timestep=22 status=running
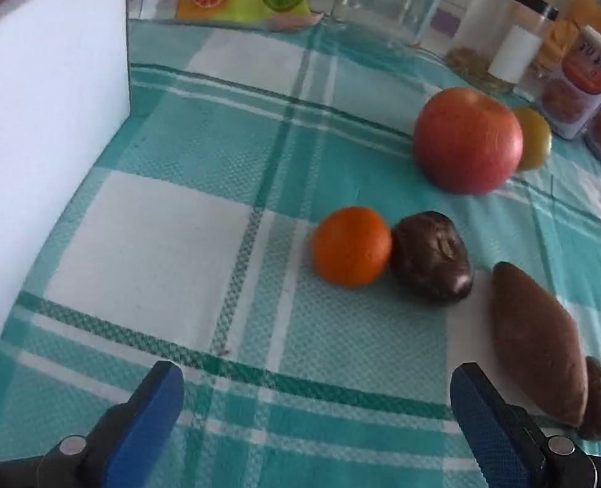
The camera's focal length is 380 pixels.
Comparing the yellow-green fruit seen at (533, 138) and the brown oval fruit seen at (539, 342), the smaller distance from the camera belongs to the brown oval fruit.
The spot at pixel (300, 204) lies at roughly 18.7 centimeters from the camera.
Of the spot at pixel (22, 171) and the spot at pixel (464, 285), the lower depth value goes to the spot at pixel (22, 171).
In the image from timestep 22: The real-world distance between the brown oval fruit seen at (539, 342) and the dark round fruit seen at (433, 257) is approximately 6.2 centimeters.
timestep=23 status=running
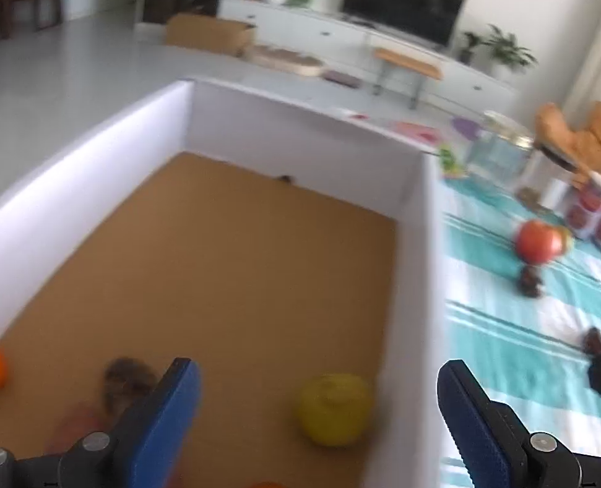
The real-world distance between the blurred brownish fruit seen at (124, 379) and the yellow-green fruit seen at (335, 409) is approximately 13.4 centimeters.
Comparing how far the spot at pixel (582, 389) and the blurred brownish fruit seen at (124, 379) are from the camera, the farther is the spot at pixel (582, 389).
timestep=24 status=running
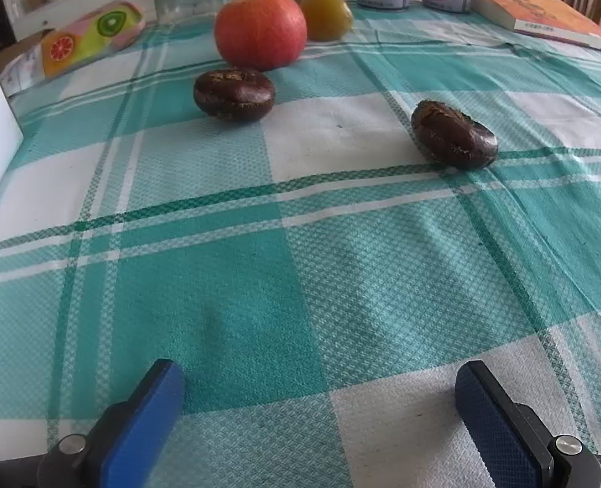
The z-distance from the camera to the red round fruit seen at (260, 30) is 22.9 centimeters.
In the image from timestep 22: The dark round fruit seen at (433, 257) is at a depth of 15.2 centimeters.
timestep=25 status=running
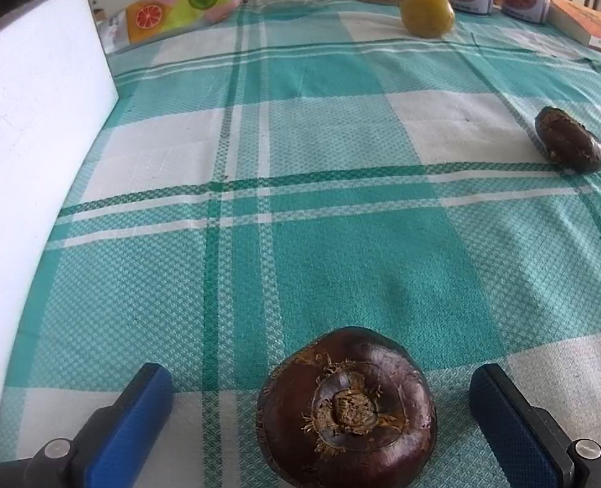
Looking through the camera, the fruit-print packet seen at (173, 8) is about 32.5 centimeters away.
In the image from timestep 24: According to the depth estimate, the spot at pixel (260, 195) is 17.0 centimeters from the camera.
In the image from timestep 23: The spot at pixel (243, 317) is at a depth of 29.6 centimeters.
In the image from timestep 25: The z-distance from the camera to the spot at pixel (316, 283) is 13.6 centimeters.
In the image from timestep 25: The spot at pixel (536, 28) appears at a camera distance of 34.6 centimeters.
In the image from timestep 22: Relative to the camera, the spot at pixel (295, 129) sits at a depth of 22.0 centimeters.
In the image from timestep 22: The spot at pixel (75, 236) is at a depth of 15.0 centimeters.
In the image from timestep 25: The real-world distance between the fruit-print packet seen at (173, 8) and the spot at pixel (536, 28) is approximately 41.6 centimeters.
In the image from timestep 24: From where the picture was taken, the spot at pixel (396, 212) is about 15.7 centimeters away.
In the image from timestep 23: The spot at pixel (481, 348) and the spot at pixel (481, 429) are 29.5 centimeters apart.
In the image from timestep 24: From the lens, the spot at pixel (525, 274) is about 13.3 centimeters away.
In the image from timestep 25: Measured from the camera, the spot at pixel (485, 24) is 33.5 centimeters away.
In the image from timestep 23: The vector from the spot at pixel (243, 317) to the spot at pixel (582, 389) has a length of 36.7 centimeters.
